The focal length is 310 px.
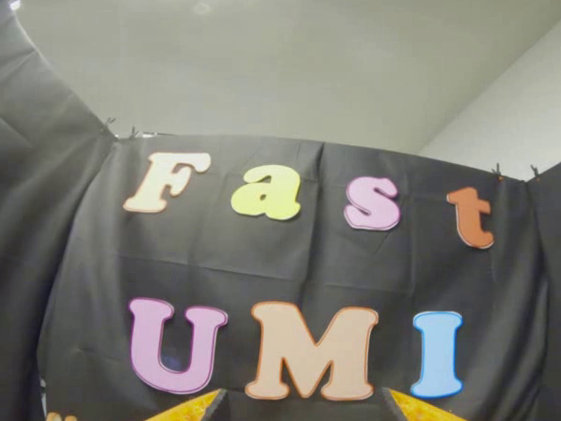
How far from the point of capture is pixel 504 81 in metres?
1.601

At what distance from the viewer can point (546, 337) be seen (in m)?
0.677

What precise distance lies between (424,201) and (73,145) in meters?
1.485

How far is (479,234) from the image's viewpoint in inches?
38.85

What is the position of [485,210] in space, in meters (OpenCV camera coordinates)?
(0.825, -0.042, 1.058)

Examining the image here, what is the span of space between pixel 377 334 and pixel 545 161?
1342mm

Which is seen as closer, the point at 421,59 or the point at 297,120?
the point at 421,59

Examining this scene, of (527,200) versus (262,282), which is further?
(527,200)

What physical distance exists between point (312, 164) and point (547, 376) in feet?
4.246

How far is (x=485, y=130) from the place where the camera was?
1803mm

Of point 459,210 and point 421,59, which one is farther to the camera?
point 421,59

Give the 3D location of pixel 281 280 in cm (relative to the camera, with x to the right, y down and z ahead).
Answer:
(0.1, 24.3, 91.1)

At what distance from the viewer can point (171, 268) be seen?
0.946 meters

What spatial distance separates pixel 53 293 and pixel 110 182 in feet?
1.795

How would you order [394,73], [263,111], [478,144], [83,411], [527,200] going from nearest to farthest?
[83,411], [527,200], [478,144], [394,73], [263,111]

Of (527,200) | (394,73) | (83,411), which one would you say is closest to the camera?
(83,411)

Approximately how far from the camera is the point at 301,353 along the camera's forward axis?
0.766 metres

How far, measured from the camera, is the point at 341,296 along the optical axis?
87.3cm

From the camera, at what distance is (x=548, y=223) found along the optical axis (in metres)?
0.880

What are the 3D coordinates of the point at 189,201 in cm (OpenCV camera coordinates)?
(-33.9, -5.0, 111.9)

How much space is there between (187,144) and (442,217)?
1.131 meters

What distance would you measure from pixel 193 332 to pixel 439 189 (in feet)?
3.588

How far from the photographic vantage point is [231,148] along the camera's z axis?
1318 mm
